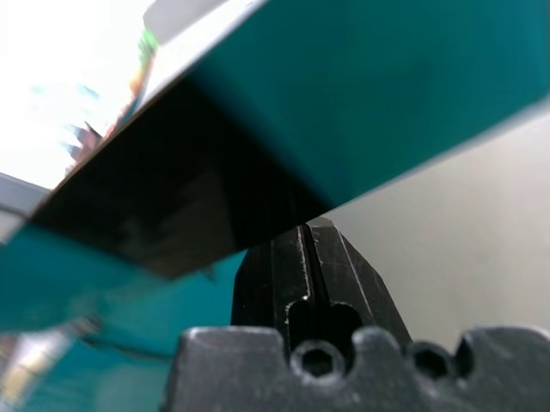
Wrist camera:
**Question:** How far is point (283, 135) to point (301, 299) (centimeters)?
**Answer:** Close to 3.0cm.

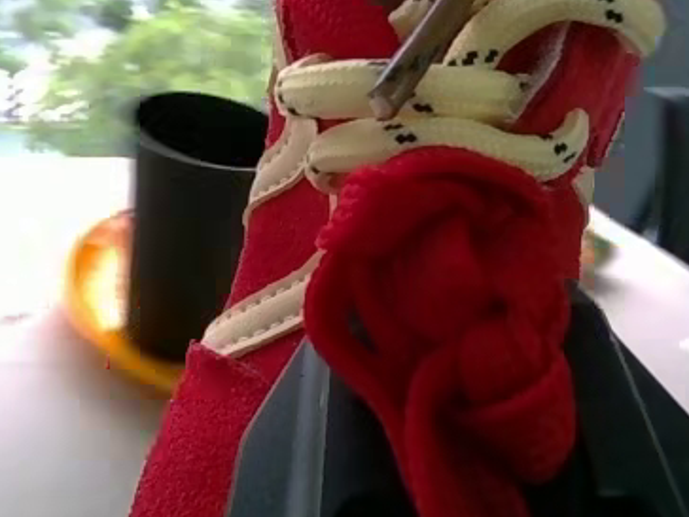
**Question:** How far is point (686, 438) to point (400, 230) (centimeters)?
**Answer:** Close to 3.1cm.

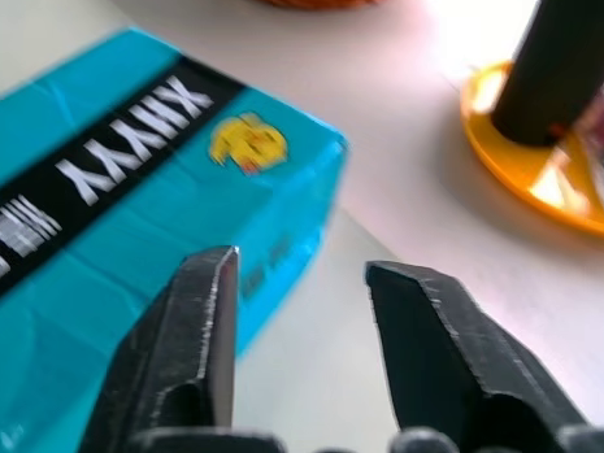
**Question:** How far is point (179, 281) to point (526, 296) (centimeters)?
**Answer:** Close to 27.2cm.

